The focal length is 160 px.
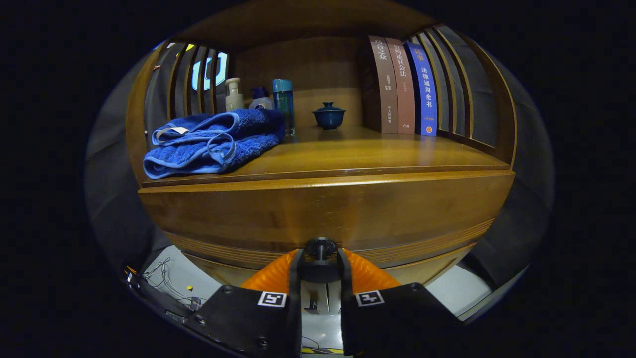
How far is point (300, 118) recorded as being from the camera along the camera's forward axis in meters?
0.42

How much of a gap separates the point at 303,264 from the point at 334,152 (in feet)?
0.39

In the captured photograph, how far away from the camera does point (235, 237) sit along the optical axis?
137 millimetres

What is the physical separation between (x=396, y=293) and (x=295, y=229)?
9.3cm

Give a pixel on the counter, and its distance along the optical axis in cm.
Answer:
(357,149), 16.7 cm

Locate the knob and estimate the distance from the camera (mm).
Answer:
[320, 246], 129 mm

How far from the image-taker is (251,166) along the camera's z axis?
0.462 feet

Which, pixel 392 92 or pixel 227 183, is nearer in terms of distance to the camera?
pixel 227 183

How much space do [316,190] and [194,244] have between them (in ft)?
0.64

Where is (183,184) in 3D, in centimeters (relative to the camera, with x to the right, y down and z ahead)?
(-14.4, -0.2, 12.4)

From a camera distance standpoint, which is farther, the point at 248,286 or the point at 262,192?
the point at 262,192

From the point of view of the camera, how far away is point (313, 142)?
0.22m

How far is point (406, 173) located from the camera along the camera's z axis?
0.11 meters

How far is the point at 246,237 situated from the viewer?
135mm

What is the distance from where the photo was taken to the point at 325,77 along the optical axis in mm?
356

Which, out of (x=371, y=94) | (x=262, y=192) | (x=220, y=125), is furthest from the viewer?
(x=371, y=94)

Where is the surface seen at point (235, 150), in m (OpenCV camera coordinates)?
(-0.076, -0.036, 0.128)

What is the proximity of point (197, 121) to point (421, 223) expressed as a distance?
33.9cm

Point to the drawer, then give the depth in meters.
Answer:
(318, 214), 0.118 meters

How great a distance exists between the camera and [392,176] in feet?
0.36
